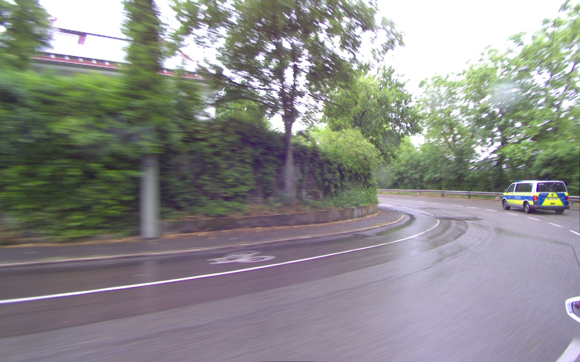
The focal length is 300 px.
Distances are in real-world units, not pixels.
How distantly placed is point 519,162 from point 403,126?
1982 cm

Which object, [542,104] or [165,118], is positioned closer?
[165,118]

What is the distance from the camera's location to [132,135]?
7.59 metres

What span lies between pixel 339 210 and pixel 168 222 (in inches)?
304

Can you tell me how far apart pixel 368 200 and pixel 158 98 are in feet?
42.8

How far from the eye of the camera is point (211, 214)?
359 inches

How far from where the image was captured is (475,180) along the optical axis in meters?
37.5

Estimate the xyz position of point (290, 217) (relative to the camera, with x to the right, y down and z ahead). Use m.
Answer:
(-0.05, 1.25, 11.07)

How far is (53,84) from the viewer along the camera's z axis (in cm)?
663

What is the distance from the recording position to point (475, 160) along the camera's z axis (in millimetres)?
30920

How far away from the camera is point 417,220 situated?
14.0m

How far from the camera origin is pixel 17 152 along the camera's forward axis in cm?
655

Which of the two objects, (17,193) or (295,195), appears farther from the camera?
(295,195)

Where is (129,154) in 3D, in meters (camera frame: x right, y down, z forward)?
(-4.02, -0.69, 7.34)

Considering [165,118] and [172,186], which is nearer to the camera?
[165,118]

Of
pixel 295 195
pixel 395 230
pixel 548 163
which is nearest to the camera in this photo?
pixel 395 230

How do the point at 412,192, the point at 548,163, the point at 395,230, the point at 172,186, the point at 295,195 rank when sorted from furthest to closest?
the point at 412,192 > the point at 548,163 > the point at 295,195 > the point at 395,230 > the point at 172,186

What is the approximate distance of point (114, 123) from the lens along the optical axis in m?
7.20

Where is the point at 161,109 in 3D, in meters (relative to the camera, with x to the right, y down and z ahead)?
(-3.36, -1.83, 7.64)

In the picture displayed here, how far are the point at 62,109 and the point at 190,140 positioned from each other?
312 centimetres

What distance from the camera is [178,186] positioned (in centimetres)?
891

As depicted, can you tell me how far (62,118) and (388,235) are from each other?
9330 millimetres

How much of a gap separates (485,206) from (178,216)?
71.0ft
